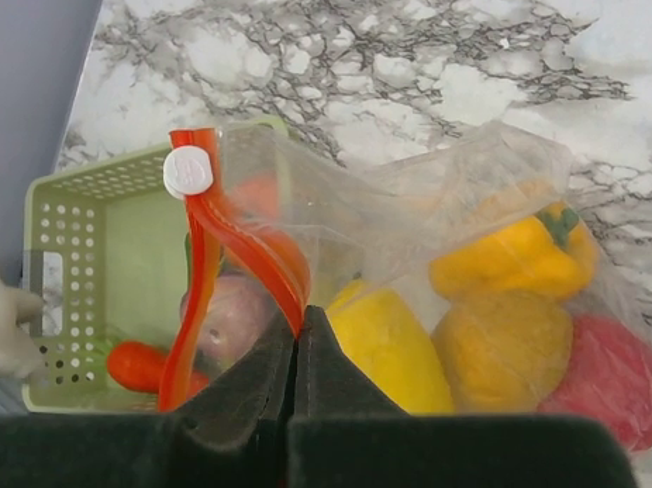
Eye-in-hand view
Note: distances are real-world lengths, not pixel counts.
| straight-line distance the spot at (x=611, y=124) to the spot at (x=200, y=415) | 343 mm. |
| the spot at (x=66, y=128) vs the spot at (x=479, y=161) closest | The spot at (x=479, y=161). |
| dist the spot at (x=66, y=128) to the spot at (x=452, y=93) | 454 mm. |
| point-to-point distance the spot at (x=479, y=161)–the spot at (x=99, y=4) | 518 mm. |
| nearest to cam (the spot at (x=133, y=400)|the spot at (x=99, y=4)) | The spot at (x=133, y=400). |
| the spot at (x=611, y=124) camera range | 342 mm. |
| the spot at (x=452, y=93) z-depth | 396 mm. |
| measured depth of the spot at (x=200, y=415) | 77 mm. |
